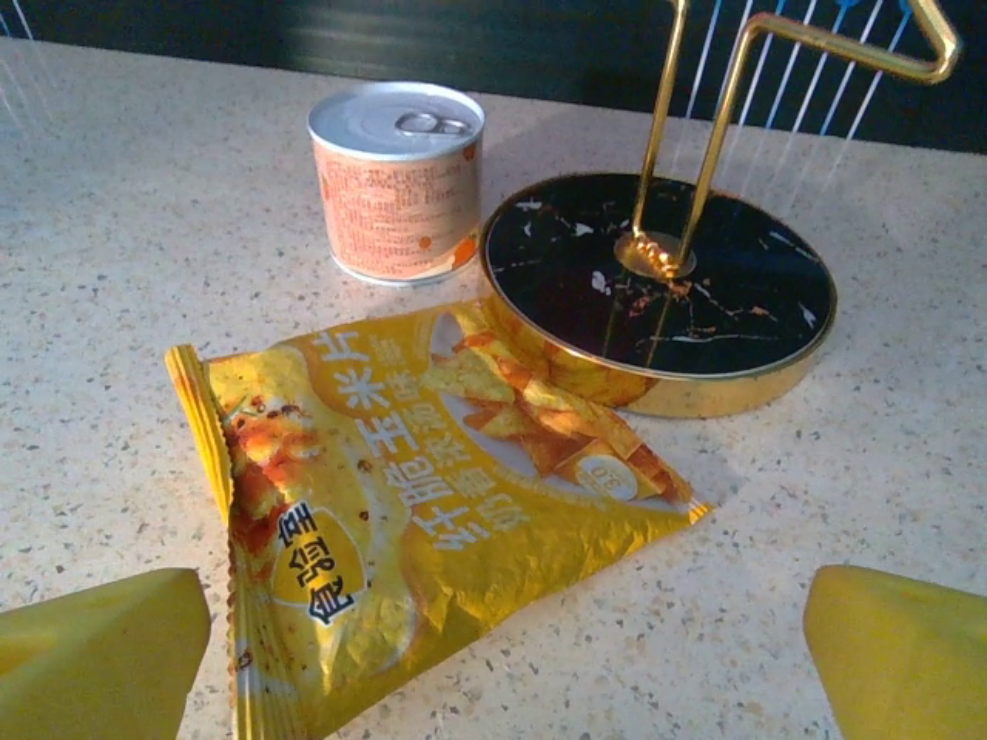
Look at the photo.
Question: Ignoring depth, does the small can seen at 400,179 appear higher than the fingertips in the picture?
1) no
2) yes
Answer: 2

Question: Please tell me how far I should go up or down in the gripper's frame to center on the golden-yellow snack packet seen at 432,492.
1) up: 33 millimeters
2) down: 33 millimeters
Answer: 2

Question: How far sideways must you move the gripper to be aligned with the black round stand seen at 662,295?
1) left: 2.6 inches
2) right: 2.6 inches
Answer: 2

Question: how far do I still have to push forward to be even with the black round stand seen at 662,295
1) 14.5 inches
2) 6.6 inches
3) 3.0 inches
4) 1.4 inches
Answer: 2

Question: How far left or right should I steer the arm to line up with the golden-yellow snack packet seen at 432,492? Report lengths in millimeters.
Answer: Left: 20 millimeters.

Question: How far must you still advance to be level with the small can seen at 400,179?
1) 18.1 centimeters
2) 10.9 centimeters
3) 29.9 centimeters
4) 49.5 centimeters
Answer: 1

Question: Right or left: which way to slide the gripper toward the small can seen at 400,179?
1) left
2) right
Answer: 1

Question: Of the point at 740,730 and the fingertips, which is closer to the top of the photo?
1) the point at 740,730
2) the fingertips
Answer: 2

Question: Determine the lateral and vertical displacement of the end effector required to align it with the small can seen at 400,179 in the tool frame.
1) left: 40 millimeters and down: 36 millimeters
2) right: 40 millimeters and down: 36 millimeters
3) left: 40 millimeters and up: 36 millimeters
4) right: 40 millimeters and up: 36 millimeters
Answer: 3

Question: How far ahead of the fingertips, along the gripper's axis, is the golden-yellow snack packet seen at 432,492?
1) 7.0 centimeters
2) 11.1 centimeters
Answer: 1

